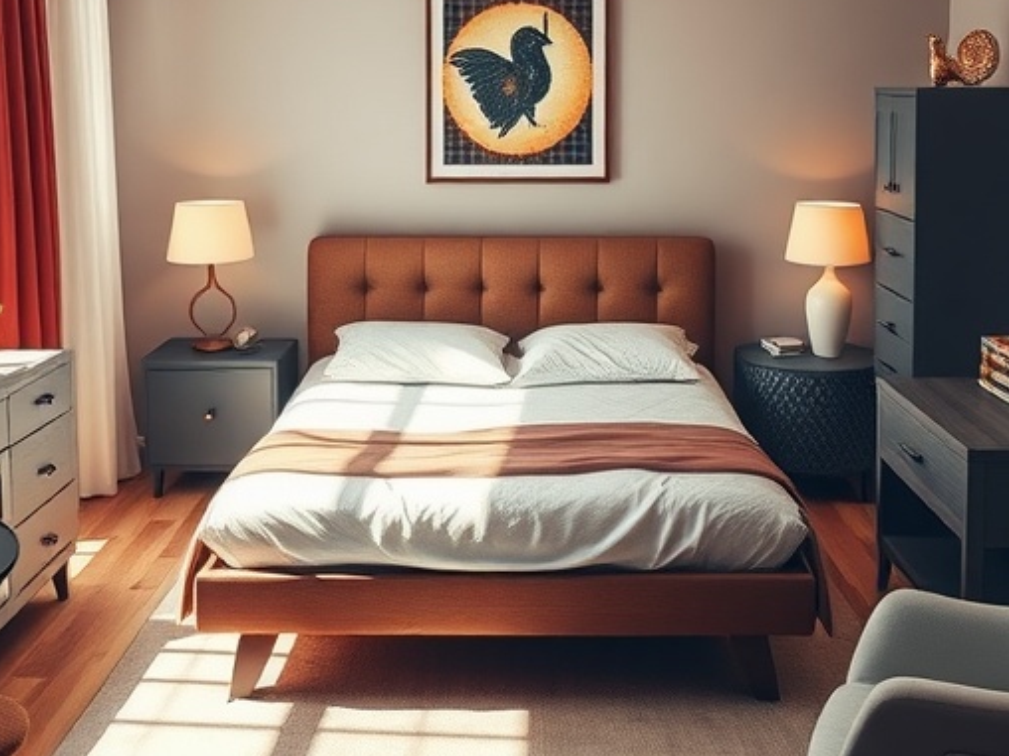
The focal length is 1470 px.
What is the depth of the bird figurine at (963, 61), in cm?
460.2
